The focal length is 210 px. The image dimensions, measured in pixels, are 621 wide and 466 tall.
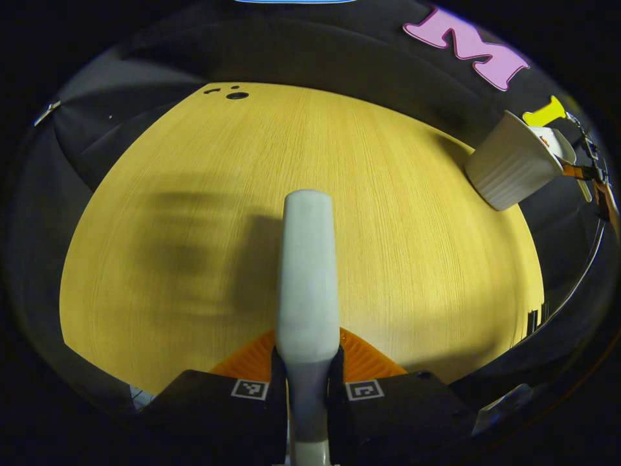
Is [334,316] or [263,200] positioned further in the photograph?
[263,200]

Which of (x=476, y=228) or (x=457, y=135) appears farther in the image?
(x=457, y=135)

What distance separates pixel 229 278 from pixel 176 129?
1.125 ft

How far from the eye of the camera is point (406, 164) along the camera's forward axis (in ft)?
1.193

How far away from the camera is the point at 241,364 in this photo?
84mm

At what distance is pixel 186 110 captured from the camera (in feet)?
1.074

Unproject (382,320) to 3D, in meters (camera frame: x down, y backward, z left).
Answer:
(0.113, -0.208, -0.083)

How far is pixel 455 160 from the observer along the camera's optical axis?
449 millimetres

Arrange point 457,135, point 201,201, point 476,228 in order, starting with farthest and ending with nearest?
1. point 457,135
2. point 476,228
3. point 201,201

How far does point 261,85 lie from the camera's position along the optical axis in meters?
0.439

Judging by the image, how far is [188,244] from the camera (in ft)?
0.668

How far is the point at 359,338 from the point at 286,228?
0.311 ft

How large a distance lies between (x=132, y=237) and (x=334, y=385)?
0.271m

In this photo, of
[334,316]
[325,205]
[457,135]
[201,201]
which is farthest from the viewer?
[457,135]

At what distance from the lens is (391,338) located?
0.199m

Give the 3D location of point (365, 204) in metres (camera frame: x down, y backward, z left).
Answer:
(-0.045, -0.283, -0.077)

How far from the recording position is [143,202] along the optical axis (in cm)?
21.1

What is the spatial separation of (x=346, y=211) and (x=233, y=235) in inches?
5.81

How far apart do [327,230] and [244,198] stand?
15.2 cm

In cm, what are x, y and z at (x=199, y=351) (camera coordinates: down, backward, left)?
(13.3, -15.2, 11.0)

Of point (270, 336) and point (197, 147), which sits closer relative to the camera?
point (270, 336)

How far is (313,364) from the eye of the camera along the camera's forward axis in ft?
0.294

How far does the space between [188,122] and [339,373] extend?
0.479 metres
